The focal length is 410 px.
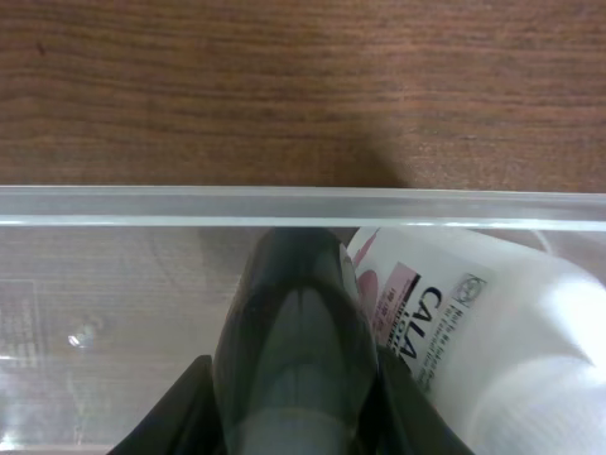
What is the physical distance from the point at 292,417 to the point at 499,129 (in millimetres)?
153

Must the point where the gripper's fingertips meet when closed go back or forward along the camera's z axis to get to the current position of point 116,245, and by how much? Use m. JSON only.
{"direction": "forward", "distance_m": 0.069}

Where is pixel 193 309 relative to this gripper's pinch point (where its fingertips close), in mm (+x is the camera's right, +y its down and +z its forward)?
(-39, 0, 77)

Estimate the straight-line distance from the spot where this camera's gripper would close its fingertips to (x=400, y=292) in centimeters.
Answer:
3.7

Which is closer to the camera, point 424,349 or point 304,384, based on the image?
point 304,384

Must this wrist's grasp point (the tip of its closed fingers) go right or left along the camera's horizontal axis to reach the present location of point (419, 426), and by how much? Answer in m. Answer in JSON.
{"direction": "right", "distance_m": 0.025}

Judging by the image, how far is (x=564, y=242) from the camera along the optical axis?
185mm

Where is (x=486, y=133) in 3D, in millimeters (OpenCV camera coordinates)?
(75, -39, 173)

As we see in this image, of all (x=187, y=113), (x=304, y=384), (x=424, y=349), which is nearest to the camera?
(x=304, y=384)

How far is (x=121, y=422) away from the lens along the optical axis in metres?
0.177

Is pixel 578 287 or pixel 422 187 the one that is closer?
pixel 578 287

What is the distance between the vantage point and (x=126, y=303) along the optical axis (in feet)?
0.552

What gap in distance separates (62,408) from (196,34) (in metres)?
0.169

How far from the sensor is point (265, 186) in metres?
0.166

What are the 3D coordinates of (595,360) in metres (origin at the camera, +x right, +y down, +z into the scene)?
(0.051, 0.023, 0.075)

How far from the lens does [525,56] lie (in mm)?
170

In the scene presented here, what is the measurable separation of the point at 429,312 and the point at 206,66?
0.403 ft

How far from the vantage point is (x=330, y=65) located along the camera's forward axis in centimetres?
16.2

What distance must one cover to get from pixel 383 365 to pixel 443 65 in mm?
130

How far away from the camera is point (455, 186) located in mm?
175

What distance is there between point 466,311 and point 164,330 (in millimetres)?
130

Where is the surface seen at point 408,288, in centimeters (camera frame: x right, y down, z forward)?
(2.5, 1.5, 10.1)

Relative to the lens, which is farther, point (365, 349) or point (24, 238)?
point (24, 238)

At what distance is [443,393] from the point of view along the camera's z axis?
81 mm

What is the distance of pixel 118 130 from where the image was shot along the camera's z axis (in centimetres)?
15.7

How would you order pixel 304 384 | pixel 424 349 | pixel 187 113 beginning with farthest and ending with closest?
pixel 187 113, pixel 424 349, pixel 304 384

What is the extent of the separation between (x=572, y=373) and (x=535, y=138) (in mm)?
131
